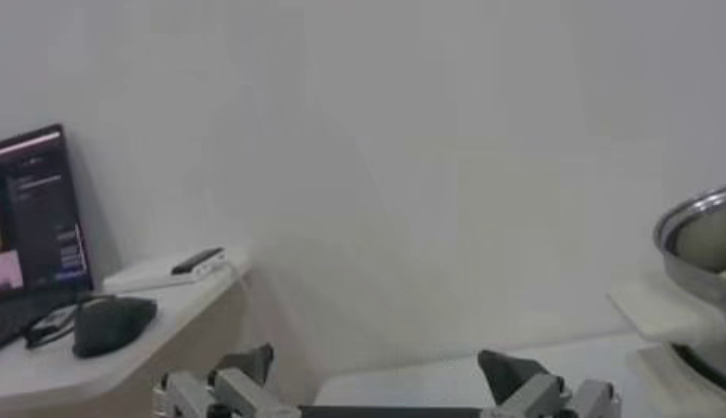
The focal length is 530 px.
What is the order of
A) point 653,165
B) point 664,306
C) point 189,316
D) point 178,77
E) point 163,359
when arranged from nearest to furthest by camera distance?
point 664,306 → point 189,316 → point 653,165 → point 178,77 → point 163,359

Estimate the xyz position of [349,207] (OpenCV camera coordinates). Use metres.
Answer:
(-0.019, -0.002, 0.721)

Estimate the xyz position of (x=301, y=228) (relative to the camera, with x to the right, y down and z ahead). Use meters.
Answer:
(-0.087, 0.027, 0.740)

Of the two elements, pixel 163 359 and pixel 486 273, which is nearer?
pixel 486 273

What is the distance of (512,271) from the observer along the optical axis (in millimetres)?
696

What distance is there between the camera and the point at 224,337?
2.604 ft

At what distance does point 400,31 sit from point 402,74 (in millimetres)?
52

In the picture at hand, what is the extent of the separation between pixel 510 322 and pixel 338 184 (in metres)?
0.30

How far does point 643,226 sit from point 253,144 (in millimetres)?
520

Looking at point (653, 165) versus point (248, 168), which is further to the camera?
point (248, 168)

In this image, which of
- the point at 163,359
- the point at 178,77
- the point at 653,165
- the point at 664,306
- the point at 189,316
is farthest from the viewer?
the point at 163,359

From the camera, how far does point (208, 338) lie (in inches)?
31.47

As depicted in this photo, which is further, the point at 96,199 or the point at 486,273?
the point at 96,199

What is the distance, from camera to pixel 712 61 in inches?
24.10

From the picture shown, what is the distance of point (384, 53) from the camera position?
67.7 centimetres

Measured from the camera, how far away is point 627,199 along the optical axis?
655 mm

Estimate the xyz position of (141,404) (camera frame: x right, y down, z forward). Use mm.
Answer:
(-366, 321, 848)

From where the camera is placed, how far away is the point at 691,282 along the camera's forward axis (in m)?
0.32

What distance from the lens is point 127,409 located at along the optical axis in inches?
33.70

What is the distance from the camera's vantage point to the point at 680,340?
30.5cm

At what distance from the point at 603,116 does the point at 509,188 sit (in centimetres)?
14.0

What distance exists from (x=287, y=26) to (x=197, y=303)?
37.0cm

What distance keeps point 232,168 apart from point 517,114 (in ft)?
1.28
